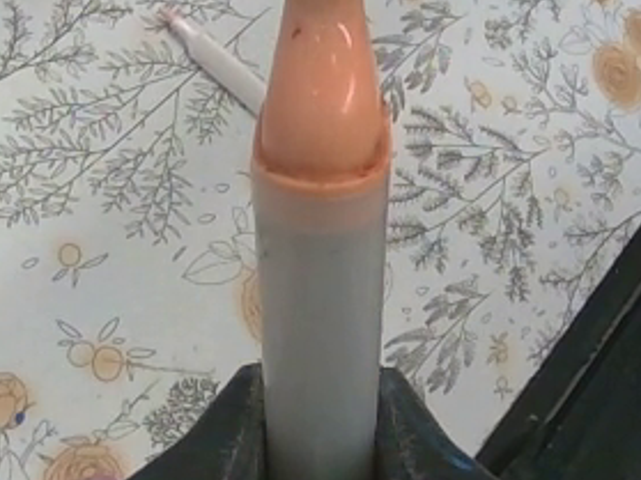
point [210, 31] depth (from camera) (millimeters)	385
nearer the camera, point [375, 262] or point [575, 102]	point [375, 262]
camera range to point [283, 40] (millimeters)	86
point [524, 182] depth from viewpoint (millimeters)	450
lens-to-point [621, 19] distance (millimeters)	523
measured depth of point [375, 327] (millimeters)	105
